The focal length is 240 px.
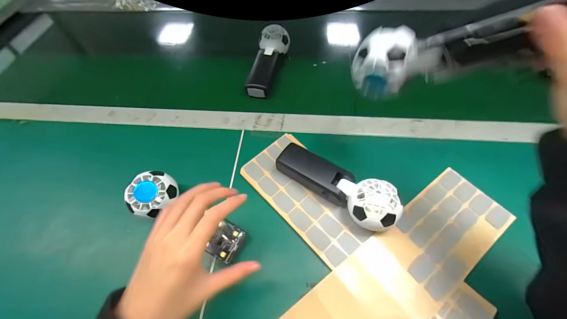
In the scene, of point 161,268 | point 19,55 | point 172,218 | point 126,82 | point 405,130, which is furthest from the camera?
point 126,82

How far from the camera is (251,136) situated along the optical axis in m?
0.42

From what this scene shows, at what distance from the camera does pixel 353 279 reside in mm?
287

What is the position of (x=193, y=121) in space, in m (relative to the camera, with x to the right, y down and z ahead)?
(-0.166, -0.070, 0.439)

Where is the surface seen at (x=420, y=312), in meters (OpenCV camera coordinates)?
(0.151, 0.169, 0.264)

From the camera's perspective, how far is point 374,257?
11.65 inches

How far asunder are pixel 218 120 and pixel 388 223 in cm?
32.0

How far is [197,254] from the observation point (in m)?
0.20

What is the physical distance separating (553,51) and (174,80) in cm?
165.3

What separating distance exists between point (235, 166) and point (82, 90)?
3.471 ft

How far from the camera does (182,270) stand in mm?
192

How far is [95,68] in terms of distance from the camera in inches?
42.63

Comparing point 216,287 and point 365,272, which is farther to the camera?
point 365,272

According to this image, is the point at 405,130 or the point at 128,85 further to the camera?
the point at 128,85

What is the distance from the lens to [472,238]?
309mm

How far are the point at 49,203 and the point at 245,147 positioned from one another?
74.9 centimetres

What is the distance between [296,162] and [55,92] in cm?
105.7

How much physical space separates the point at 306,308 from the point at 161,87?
57.45 inches

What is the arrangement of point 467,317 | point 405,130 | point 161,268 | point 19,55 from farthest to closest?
point 19,55 > point 405,130 > point 467,317 > point 161,268

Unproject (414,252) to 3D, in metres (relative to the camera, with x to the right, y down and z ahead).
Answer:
(0.161, 0.114, 0.295)

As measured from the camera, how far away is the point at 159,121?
445mm

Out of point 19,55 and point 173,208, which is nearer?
point 173,208

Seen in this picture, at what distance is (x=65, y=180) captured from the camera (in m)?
0.77
